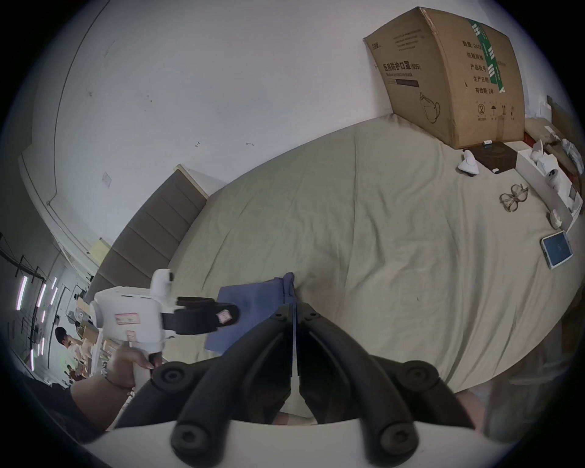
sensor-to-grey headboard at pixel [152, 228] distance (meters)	0.825
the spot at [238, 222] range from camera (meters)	0.692
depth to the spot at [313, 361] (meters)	0.073
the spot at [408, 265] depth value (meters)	0.267
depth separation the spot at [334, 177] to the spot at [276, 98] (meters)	0.244
